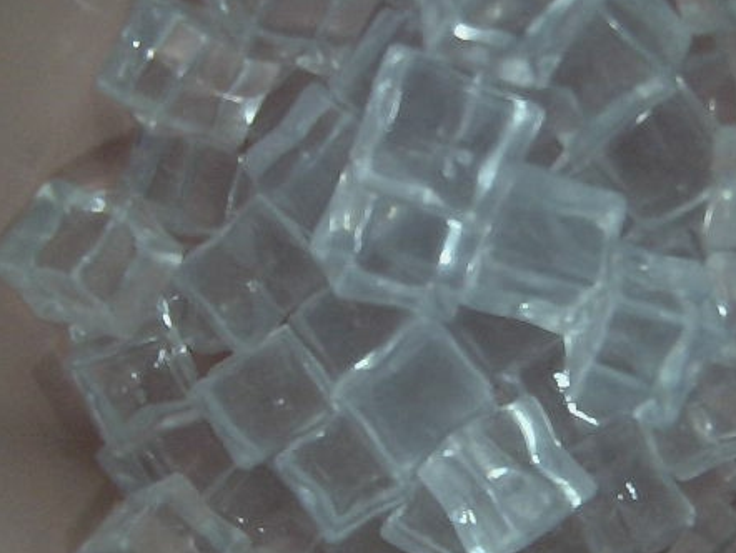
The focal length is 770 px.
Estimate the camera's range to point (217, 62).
16.1 cm
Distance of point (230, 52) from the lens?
16.0 cm
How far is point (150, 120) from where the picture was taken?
16.3 cm
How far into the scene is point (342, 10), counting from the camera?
15.1 cm
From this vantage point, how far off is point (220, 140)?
16.2 cm
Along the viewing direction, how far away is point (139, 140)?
16.5 cm
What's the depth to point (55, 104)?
15.6 cm
